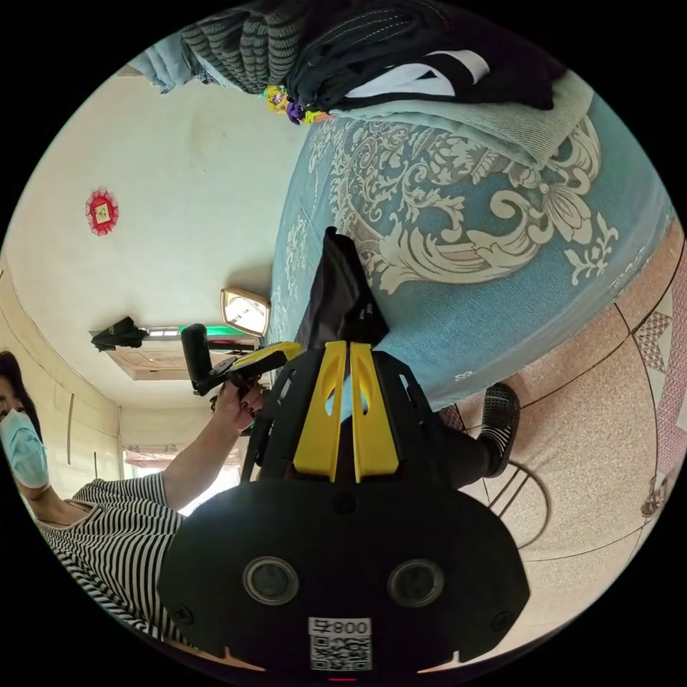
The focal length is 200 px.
(1) At what distance from the camera does pixel (310, 268) appear?
Solution: 21.6 in
(2) the camera and pixel (234, 297) more than 30 in apart?
Solution: yes
(3) Looking at this photo, is pixel (482, 348) farther from the camera than pixel (300, 265)?
Solution: no
(4) How far off is pixel (507, 413) from whoever took this picture?
Solution: 22.4 in
(5) Give the 3D distance separating pixel (310, 268) and pixel (234, 297).
Solution: 50.1 in
